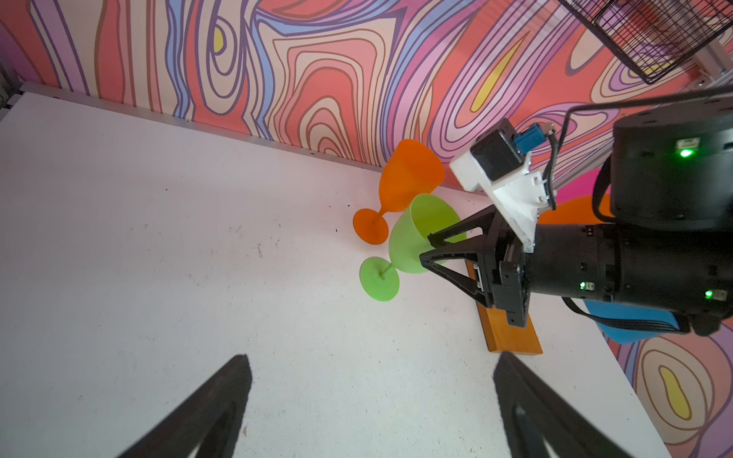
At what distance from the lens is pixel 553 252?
0.200 meters

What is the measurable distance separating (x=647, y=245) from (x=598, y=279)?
34 mm

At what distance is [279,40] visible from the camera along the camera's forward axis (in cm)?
39.4

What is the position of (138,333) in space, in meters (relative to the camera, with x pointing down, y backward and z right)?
(0.108, -0.273, -0.246)

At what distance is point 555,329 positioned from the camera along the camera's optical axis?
0.564m

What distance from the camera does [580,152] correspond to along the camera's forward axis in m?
0.716

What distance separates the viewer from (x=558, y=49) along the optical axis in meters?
0.482

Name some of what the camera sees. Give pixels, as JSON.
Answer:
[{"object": "orange glass", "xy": [409, 178]}]

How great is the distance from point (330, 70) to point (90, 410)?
49.3cm

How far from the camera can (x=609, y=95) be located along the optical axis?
58.3 cm

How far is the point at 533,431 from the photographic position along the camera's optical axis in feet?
0.251

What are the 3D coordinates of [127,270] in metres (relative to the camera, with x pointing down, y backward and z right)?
(0.050, -0.296, -0.280)

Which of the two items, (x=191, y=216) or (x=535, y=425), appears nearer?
(x=535, y=425)

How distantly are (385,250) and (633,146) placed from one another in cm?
36.2

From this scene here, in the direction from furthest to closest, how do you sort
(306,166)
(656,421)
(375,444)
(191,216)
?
(656,421)
(306,166)
(191,216)
(375,444)

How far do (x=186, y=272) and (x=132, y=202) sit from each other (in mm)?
117

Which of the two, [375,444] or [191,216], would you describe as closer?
[375,444]

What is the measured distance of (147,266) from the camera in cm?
30.6
